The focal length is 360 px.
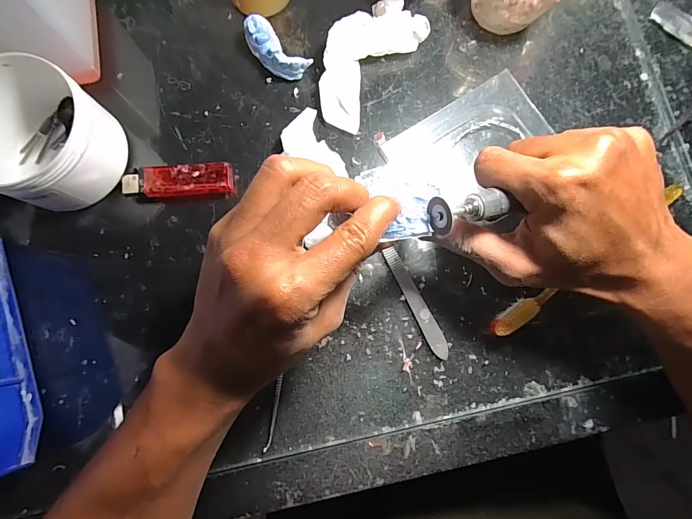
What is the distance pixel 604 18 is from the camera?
315mm

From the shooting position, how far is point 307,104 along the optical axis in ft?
0.998

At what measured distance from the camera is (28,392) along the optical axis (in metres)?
0.259

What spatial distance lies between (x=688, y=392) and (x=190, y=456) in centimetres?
31.5

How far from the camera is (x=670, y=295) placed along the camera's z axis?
7.93 inches

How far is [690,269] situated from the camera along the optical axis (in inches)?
7.89

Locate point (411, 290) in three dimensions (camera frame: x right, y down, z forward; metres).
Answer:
(0.050, 0.024, 0.277)

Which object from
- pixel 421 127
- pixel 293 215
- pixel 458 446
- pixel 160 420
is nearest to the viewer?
pixel 293 215

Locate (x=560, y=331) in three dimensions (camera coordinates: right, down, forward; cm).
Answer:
(16.3, 5.5, 27.7)

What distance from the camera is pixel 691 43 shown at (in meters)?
0.311

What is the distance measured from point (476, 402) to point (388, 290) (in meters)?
0.104

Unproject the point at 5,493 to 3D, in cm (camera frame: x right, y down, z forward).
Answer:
(-23.6, 16.2, 25.4)

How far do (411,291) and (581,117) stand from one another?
206 millimetres

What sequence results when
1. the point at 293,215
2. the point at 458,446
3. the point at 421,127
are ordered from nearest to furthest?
the point at 293,215 < the point at 458,446 < the point at 421,127

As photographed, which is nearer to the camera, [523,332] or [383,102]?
[523,332]

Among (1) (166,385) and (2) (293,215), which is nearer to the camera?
(2) (293,215)

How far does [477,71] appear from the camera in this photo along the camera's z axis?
1.008 ft

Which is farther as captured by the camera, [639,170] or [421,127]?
[421,127]

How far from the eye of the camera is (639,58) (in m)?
0.310

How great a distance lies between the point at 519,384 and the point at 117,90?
41.0 centimetres

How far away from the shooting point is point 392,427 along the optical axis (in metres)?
0.266

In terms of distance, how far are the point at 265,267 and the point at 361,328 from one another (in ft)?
0.442

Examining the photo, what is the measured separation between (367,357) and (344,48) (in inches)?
9.52
